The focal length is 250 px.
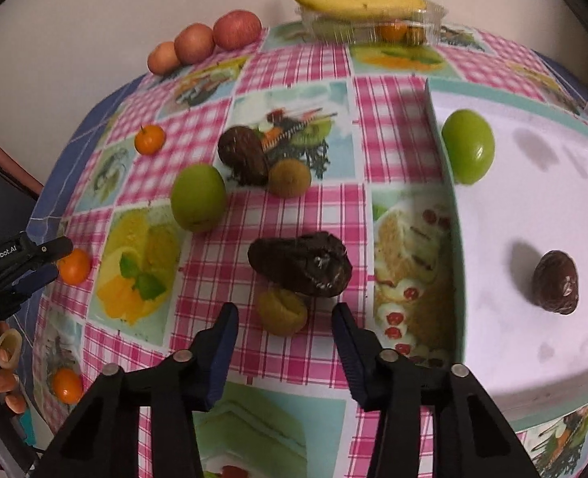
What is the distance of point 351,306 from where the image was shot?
5.03 inches

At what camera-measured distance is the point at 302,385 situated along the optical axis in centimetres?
11.6

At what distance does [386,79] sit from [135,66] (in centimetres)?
55.7

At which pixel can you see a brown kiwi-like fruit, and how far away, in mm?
(290, 178), 144 mm

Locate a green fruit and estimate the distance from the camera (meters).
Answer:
(468, 145), 0.111 meters

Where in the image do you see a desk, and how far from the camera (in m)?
(284,210), 0.161 m

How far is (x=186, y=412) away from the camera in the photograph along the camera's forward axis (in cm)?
5.0

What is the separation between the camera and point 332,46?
0.774ft

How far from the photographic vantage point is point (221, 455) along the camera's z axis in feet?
0.337

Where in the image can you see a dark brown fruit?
(555, 289)

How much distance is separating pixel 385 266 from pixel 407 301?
2.3 cm

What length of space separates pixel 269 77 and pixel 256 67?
0.045m

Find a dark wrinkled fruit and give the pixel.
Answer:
(300, 267)

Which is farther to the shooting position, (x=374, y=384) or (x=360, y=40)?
(x=360, y=40)

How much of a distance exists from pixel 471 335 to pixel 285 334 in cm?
10.2

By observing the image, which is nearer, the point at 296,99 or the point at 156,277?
the point at 156,277

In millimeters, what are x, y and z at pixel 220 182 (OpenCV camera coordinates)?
(-48, -37, 156)

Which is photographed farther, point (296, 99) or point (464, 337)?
point (296, 99)

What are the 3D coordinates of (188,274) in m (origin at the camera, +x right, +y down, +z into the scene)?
(-0.072, 0.024, 0.160)

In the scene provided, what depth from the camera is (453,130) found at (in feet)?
0.381

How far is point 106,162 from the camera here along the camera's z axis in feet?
0.871

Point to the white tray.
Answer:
(527, 218)

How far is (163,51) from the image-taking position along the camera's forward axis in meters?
0.299
